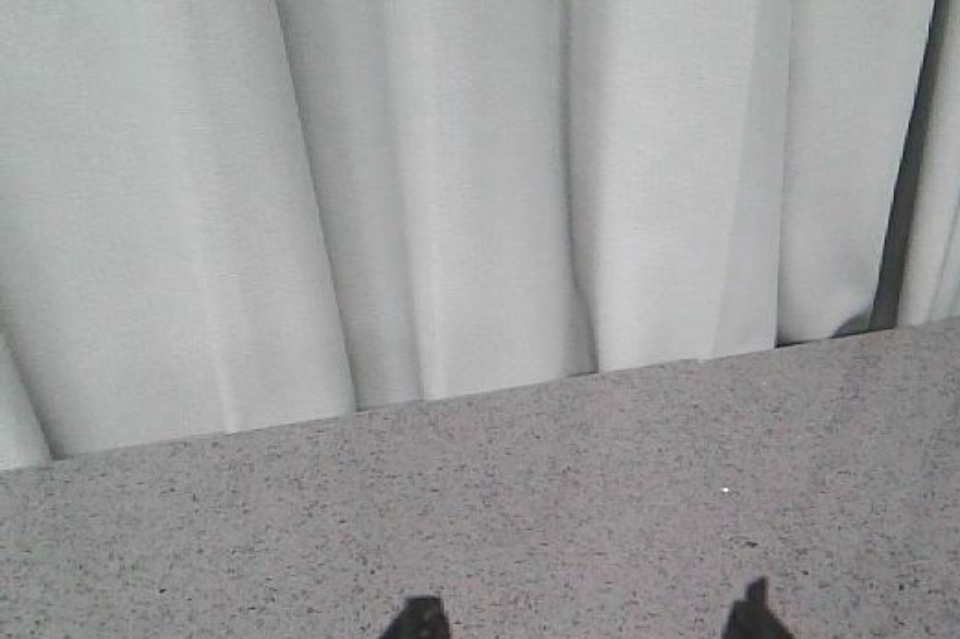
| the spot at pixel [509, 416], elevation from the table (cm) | 0.0 |
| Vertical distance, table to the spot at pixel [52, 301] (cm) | 7.5 |
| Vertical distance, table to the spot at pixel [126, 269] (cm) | 9.5 |
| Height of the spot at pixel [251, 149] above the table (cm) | 16.2 |
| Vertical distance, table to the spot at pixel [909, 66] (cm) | 17.1 |
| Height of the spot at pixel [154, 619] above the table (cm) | 0.0 |
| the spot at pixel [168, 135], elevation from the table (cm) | 17.0 |
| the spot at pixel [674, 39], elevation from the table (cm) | 20.1 |
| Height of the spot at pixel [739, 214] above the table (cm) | 10.4 |
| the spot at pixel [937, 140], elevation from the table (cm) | 12.5 |
